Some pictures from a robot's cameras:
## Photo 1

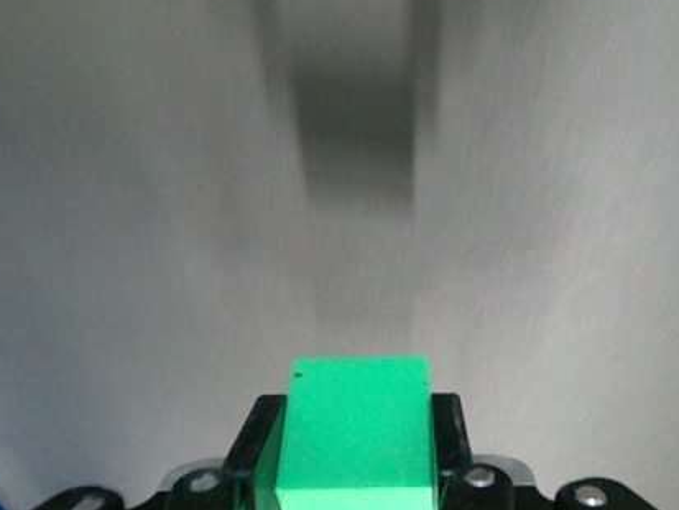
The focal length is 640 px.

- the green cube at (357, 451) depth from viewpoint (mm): 142
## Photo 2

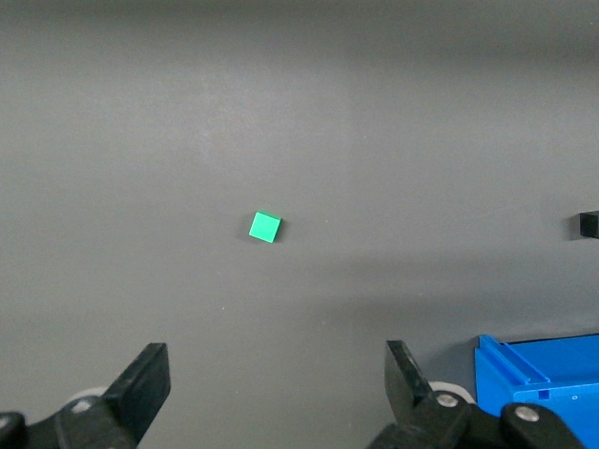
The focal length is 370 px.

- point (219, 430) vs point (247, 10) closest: point (247, 10)
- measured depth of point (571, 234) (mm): 558
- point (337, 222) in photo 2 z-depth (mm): 562
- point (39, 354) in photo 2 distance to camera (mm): 594
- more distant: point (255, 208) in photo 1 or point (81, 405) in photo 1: point (81, 405) in photo 1
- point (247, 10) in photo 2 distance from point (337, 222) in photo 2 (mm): 330
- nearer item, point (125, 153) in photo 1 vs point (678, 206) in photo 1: point (678, 206) in photo 1
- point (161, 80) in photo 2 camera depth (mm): 539
